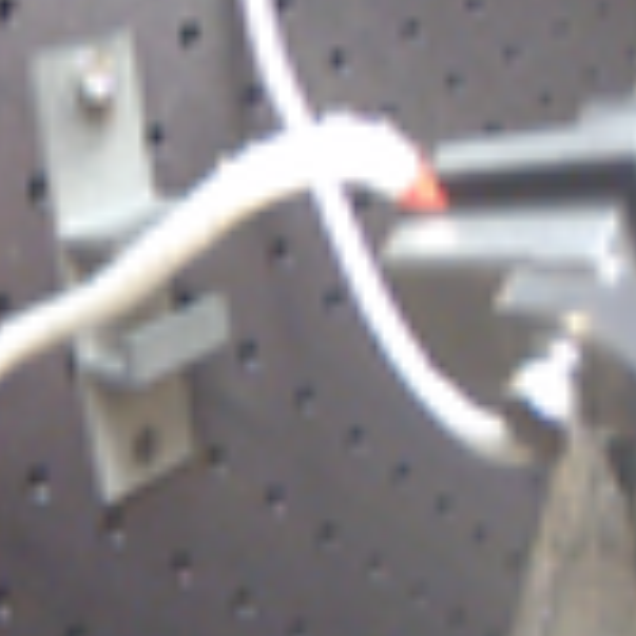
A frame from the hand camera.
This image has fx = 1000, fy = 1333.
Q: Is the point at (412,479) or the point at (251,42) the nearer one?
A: The point at (251,42).
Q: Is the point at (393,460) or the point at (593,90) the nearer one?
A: The point at (393,460).
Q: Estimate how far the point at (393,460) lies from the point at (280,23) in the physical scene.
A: Approx. 0.114 m.
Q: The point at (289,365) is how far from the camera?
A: Approx. 0.294 m.
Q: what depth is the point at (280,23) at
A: Approx. 0.286 m.
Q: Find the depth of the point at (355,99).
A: Approx. 0.308 m.
